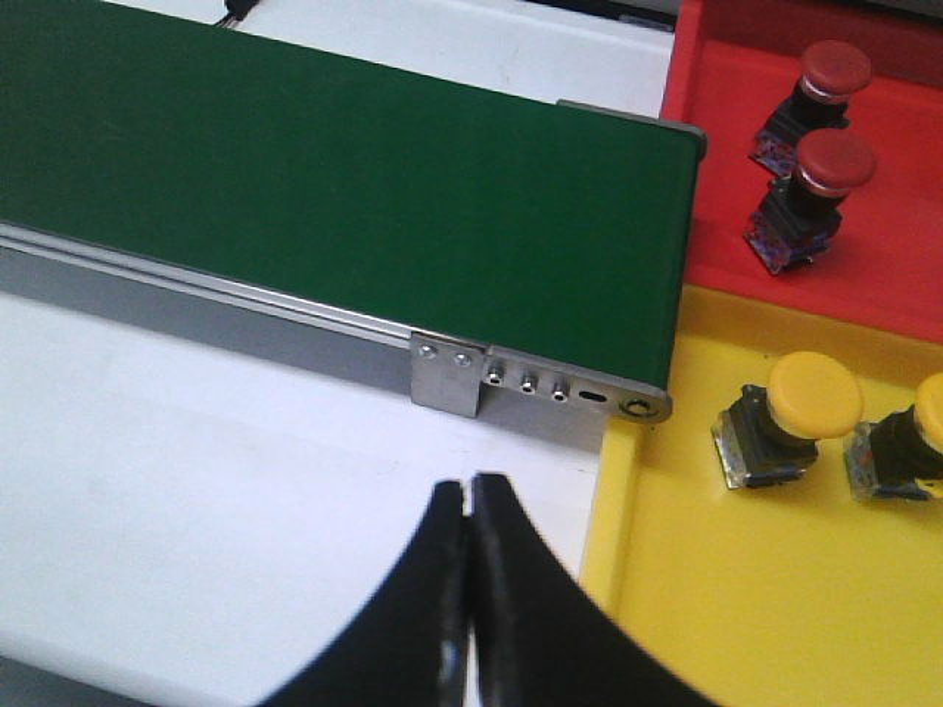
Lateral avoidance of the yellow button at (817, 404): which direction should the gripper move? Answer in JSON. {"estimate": "left"}
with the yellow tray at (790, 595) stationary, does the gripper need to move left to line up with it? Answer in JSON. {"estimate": false}
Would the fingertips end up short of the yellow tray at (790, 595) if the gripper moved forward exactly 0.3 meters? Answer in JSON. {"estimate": false}
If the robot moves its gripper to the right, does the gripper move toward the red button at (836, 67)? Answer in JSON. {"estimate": true}
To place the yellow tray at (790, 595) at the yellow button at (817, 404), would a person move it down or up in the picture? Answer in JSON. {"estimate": "up"}
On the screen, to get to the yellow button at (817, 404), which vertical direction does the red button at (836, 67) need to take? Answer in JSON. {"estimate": "down"}
